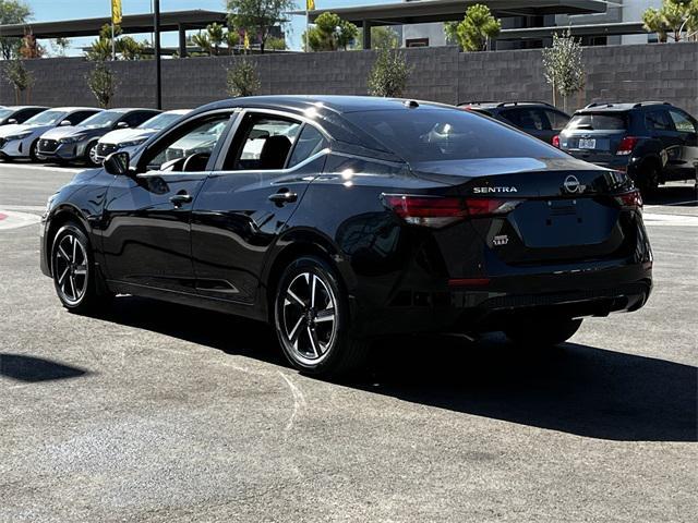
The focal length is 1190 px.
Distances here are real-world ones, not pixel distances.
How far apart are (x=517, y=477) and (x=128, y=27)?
74335 millimetres

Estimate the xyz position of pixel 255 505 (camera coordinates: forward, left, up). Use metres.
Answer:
(4.64, 0.36, -0.95)

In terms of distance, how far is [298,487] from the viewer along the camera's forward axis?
4863mm

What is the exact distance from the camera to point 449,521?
445 centimetres

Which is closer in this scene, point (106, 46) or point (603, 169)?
point (603, 169)

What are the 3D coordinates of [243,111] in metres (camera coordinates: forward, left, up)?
(7.75, 0.68, 0.97)

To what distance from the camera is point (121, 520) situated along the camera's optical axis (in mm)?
4465

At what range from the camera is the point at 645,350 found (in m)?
7.80

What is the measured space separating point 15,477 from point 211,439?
3.16 feet

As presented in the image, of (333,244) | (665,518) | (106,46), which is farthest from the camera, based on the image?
(106,46)

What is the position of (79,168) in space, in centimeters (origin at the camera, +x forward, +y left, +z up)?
(3148, 713, 246)

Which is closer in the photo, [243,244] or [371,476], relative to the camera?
[371,476]

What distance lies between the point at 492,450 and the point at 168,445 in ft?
4.89

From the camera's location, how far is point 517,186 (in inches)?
250

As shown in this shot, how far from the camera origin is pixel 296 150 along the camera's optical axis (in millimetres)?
7277

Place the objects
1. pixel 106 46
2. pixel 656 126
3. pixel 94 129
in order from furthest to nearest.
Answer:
1. pixel 106 46
2. pixel 94 129
3. pixel 656 126

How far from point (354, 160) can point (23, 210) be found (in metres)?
12.3

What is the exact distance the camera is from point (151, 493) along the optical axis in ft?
15.7

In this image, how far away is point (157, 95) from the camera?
42.4 m

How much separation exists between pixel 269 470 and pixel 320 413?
3.36ft

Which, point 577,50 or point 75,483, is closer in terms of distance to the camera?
point 75,483

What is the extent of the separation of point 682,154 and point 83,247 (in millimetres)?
15066

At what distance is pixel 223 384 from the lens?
22.3ft
